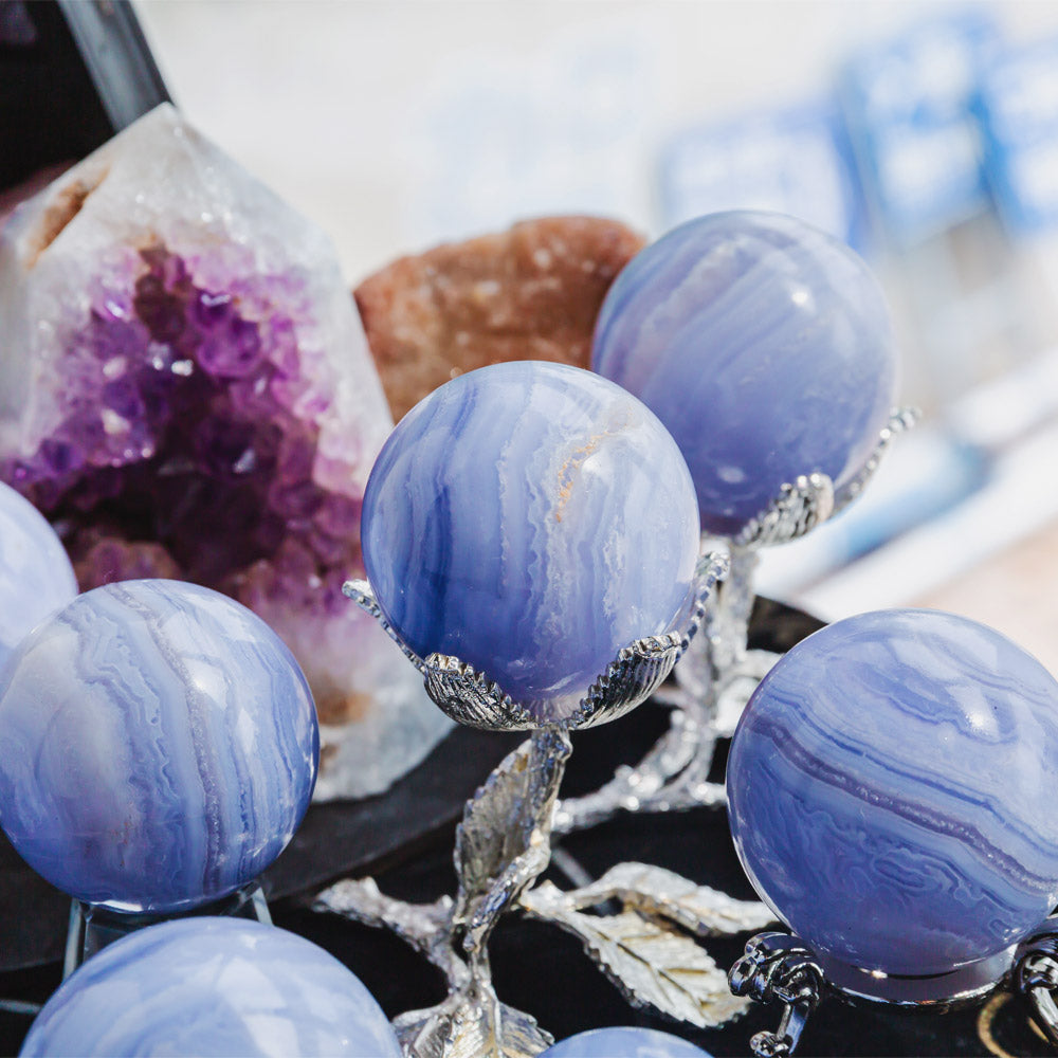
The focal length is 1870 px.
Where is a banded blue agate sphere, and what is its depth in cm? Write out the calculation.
Position in the image: (532, 529)
Opposite edges: (424, 399), (627, 643)
Size in pixels = √((627 - 424)² + (643 - 399)²) = 317 px
Physical size ≈ 4.6 cm
Distance from the camera = focal length · physical size / size in pixels = 1870 · 4.6 / 317 = 27.1 cm
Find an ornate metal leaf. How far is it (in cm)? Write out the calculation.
Position in the image: (671, 900)
Opposite edges: (525, 894), (774, 919)
Size in pixels = √((774 - 525)² + (919 - 894)²) = 250 px
Physical size ≈ 4.3 cm
Distance from the camera = focal length · physical size / size in pixels = 1870 · 4.3 / 250 = 32.2 cm
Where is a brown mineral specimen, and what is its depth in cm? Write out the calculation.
Position in the image: (492, 302)
Opposite edges: (371, 348), (642, 244)
Size in pixels = √((642 - 371)² + (348 - 244)²) = 290 px
Physical size ≈ 6.1 cm
Distance from the camera = focal length · physical size / size in pixels = 1870 · 6.1 / 290 = 39.3 cm
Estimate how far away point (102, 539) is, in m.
0.36
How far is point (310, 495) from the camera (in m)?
0.35
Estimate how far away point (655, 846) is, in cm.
34.2
